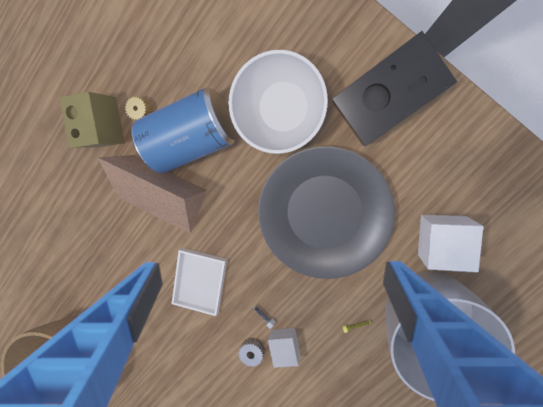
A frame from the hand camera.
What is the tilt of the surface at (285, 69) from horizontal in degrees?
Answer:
56 degrees
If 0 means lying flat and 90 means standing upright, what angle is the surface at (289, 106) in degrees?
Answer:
0 degrees
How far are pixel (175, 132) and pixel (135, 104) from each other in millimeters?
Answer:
105 mm
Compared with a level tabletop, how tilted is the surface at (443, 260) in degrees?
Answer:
0 degrees
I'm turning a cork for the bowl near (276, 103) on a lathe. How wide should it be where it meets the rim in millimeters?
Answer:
108 mm
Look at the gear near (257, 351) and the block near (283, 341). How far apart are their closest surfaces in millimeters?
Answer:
15 mm
